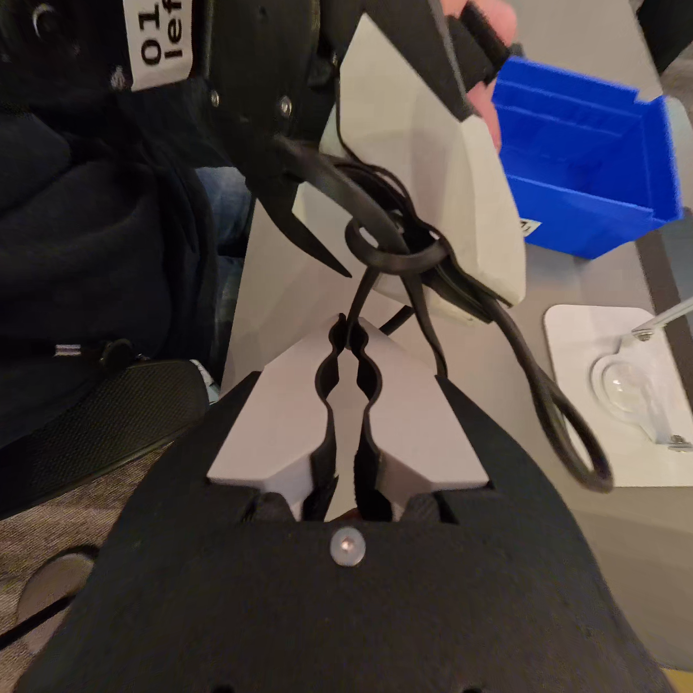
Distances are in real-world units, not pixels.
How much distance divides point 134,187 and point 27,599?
1.150 metres

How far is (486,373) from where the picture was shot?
1.197ft

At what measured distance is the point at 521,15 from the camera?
2.028 feet

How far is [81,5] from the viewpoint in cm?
7.4

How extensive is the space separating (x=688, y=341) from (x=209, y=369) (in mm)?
648

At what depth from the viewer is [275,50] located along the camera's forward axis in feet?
0.311

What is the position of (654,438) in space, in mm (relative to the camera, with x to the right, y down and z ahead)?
(369, 110, 348)

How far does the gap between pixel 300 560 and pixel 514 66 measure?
1.945 ft

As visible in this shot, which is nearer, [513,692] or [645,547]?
[513,692]

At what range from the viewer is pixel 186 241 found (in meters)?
0.360

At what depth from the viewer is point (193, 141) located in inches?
10.30

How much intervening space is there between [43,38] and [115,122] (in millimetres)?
276

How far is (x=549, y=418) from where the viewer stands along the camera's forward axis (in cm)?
8.9

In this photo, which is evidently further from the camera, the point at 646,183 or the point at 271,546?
the point at 646,183

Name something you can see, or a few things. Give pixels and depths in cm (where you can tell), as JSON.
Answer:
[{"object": "grey table", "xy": [618, 563], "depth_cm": 31.1}, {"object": "black cord", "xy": [432, 254]}]

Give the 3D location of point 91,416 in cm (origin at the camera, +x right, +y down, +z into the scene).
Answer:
(-21.3, 5.9, 24.3)

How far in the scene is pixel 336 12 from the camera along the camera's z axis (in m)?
0.082

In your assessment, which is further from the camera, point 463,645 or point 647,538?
point 647,538
